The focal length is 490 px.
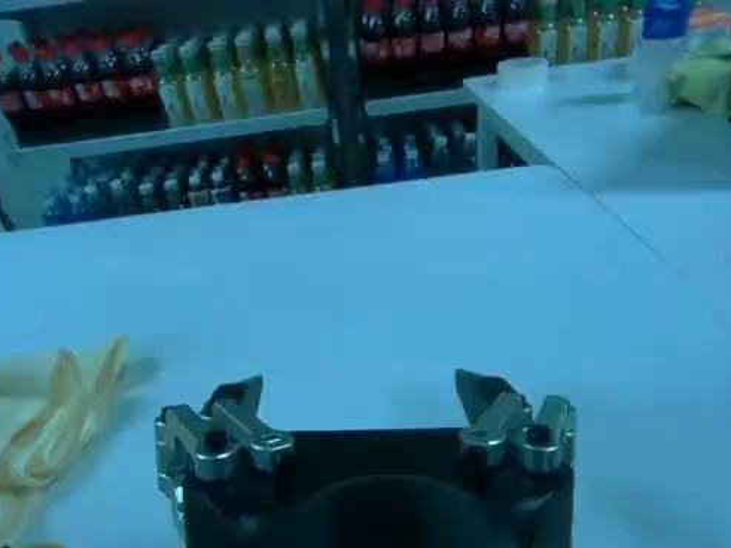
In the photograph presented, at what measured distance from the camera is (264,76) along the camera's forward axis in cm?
129.0

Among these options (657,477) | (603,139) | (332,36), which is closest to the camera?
(657,477)

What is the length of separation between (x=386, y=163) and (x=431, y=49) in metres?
0.31

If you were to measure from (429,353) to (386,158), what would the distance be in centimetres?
109.8

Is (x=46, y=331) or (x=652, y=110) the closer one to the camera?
(x=46, y=331)

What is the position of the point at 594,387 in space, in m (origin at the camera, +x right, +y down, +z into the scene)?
(0.144, 0.072, 0.312)

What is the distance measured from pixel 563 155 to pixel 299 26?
0.88 meters

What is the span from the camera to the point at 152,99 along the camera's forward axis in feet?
4.31

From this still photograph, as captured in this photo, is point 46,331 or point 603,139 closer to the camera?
point 46,331

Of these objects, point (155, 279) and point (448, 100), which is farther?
point (448, 100)

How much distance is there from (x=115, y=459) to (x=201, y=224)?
0.34 metres

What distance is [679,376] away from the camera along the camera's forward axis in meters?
0.32

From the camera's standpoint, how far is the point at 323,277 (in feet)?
1.50

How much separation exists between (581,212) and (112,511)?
0.49 m

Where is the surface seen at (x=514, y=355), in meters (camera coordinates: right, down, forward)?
(0.103, 0.056, 0.345)

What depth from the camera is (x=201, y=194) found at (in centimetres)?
139.7

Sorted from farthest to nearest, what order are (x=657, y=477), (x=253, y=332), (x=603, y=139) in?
(x=603, y=139) → (x=253, y=332) → (x=657, y=477)

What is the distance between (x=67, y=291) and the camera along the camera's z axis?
48.3 cm

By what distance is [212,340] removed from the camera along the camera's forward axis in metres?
0.39

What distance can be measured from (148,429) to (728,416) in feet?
1.16

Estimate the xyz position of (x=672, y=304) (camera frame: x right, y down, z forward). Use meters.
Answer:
(0.230, 0.023, 0.376)

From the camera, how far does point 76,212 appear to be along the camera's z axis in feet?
4.62

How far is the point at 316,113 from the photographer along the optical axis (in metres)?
1.30
